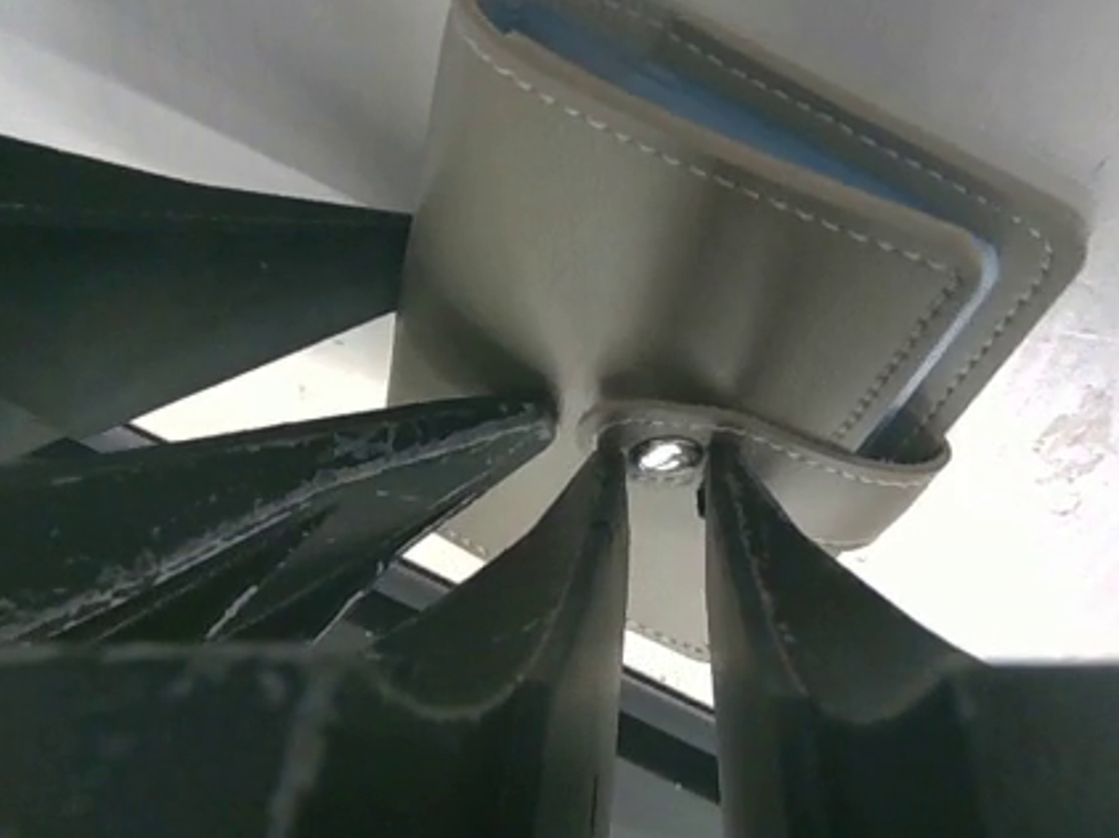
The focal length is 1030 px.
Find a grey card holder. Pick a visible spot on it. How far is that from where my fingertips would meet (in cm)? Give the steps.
Where the fingertips would meet: pixel (659, 469), depth ≈ 14.9 cm
Grey card holder: pixel (677, 239), depth ≈ 12.2 cm
Ahead = object depth - fingertip depth = 12.2 - 14.9 = -2.7 cm
Right of the fingertips ≈ 0.2 cm
Down from the fingertips ≈ -3.0 cm
Distance = sqrt(ahead^2 + right^2 + down^2) = sqrt((-2.7)^2 + 0.2^2 + (-3.0)^2) = 4.0 cm
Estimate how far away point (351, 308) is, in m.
0.159
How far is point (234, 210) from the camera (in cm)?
14.4
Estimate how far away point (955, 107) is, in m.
0.123
